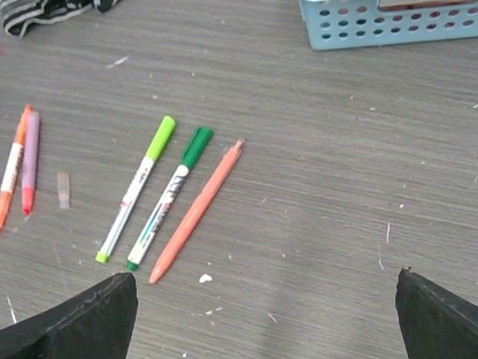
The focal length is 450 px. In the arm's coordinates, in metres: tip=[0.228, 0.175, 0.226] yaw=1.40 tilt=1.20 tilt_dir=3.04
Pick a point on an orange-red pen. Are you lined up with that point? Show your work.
Orange-red pen: at (15, 154)
Going straight down, the gripper lands at: (312, 334)
Gap right in the picture ≈ -0.278 m
Gap up in the picture ≈ 0.168 m
Picture right, in the arm's axes = (cos(yaw), sin(yaw)) = (cos(1.40), sin(1.40)) = (0.170, 0.985)
Picture up, in the arm's axes = (-sin(yaw), cos(yaw)) = (-0.985, 0.170)
Move = gap right × picture right + gap up × picture up = -0.278 × (0.170, 0.985) + 0.168 × (-0.985, 0.170) = (-0.213, -0.245) m
New position = tip + move = (0.228, 0.175) + (-0.213, -0.245) = (0.015, -0.070) m
Distance to move = √((-0.213)² + (-0.245)²) = 0.325 m
Lined up (within 0.02 m)? 0.325 ≥ 0.02, so no
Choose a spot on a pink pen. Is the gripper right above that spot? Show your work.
Pink pen: at (33, 123)
Going straight down, the gripper lands at: (312, 334)
Gap right in the picture ≈ -0.264 m
Gap up in the picture ≈ 0.201 m
Picture right, in the arm's axes = (cos(yaw), sin(yaw)) = (cos(1.40), sin(1.40)) = (0.170, 0.985)
Picture up, in the arm's axes = (-sin(yaw), cos(yaw)) = (-0.985, 0.170)
Move = gap right × picture right + gap up × picture up = -0.264 × (0.170, 0.985) + 0.201 × (-0.985, 0.170) = (-0.243, -0.226) m
New position = tip + move = (0.228, 0.175) + (-0.243, -0.226) = (-0.015, -0.051) m
Distance to move = √((-0.243)² + (-0.226)²) = 0.332 m
Lined up (within 0.02 m)? 0.332 ≥ 0.02, so no
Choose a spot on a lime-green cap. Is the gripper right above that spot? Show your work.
Lime-green cap: at (166, 128)
Going straight down, the gripper lands at: (312, 334)
Gap right in the picture ≈ -0.124 m
Gap up in the picture ≈ 0.179 m
Picture right, in the arm's axes = (cos(yaw), sin(yaw)) = (cos(1.40), sin(1.40)) = (0.170, 0.985)
Picture up, in the arm's axes = (-sin(yaw), cos(yaw)) = (-0.985, 0.170)
Move = gap right × picture right + gap up × picture up = -0.124 × (0.170, 0.985) + 0.179 × (-0.985, 0.170) = (-0.197, -0.092) m
New position = tip + move = (0.228, 0.175) + (-0.197, -0.092) = (0.031, 0.083) m
Distance to move = √((-0.197)² + (-0.092)²) = 0.217 m
Lined up (within 0.02 m)? 0.217 ≥ 0.02, so no
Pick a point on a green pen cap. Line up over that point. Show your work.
Green pen cap: at (201, 137)
Going straight down, the gripper lands at: (312, 334)
Gap right in the picture ≈ -0.092 m
Gap up in the picture ≈ 0.169 m
Picture right, in the arm's axes = (cos(yaw), sin(yaw)) = (cos(1.40), sin(1.40)) = (0.170, 0.985)
Picture up, in the arm's axes = (-sin(yaw), cos(yaw)) = (-0.985, 0.170)
Move = gap right × picture right + gap up × picture up = -0.092 × (0.170, 0.985) + 0.169 × (-0.985, 0.170) = (-0.182, -0.062) m
New position = tip + move = (0.228, 0.175) + (-0.182, -0.062) = (0.046, 0.113) m
Distance to move = √((-0.182)² + (-0.062)²) = 0.192 m
Already lined up (within 0.02 m)? 0.192 ≥ 0.02, so no
